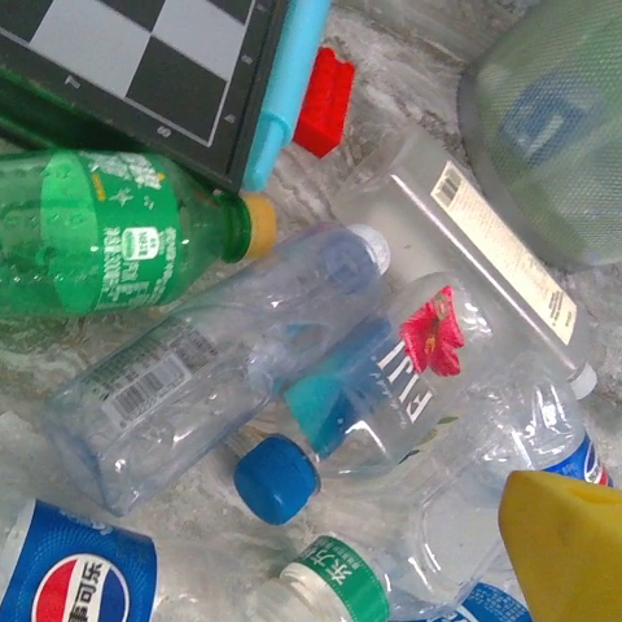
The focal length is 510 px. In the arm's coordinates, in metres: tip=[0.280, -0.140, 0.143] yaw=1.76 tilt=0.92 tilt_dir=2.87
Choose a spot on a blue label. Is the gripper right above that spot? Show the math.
Blue label: at (83, 570)
Going straight down, the gripper lands at: (106, 499)
Offset right in the image ≈ -0.009 m
Offset up in the image ≈ -0.020 m
Image right, in the arm's axes = (cos(yaw), sin(yaw)) = (cos(1.76), sin(1.76)) = (-0.188, 0.982)
Image up, in the arm's axes = (-sin(yaw), cos(yaw)) = (-0.982, -0.188)
Move = offset right × image right + offset up × image up = -0.009 × (-0.188, 0.982) + (-0.020) × (-0.982, -0.188) = (0.021, -0.005) m
Goal = tip + move = (0.280, -0.140) + (0.021, -0.005) = (0.301, -0.145) m
Length of the move = √(0.021² + (-0.005)²) = 0.022 m
Lined up (within 0.02 m)? 0.022 ≥ 0.02, so no
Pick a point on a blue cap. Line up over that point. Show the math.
Blue cap: at (276, 478)
Going straight down, the gripper lands at: (106, 499)
Offset right in the image ≈ 0.065 m
Offset up in the image ≈ 0.007 m
Image right, in the arm's axes = (cos(yaw), sin(yaw)) = (cos(1.76), sin(1.76)) = (-0.188, 0.982)
Image up, in the arm's axes = (-sin(yaw), cos(yaw)) = (-0.982, -0.188)
Move = offset right × image right + offset up × image up = 0.065 × (-0.188, 0.982) + 0.007 × (-0.982, -0.188) = (-0.019, 0.063) m
Goal = tip + move = (0.280, -0.140) + (-0.019, 0.063) = (0.261, -0.077) m
Length of the move = √((-0.019)² + 0.063²) = 0.066 m
Already lined up (within 0.02 m)? 0.066 ≥ 0.02, so no
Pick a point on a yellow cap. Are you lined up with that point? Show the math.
Yellow cap: at (259, 206)
Going straight down, the gripper lands at: (106, 499)
Offset right in the image ≈ 0.057 m
Offset up in the image ≈ 0.121 m
Image right, in the arm's axes = (cos(yaw), sin(yaw)) = (cos(1.76), sin(1.76)) = (-0.188, 0.982)
Image up, in the arm's axes = (-sin(yaw), cos(yaw)) = (-0.982, -0.188)
Move = offset right × image right + offset up × image up = 0.057 × (-0.188, 0.982) + 0.121 × (-0.982, -0.188) = (-0.130, 0.033) m
Goal = tip + move = (0.280, -0.140) + (-0.130, 0.033) = (0.150, -0.107) m
Length of the move = √((-0.130)² + 0.033²) = 0.134 m
Lined up (within 0.02 m)? 0.134 ≥ 0.02, so no
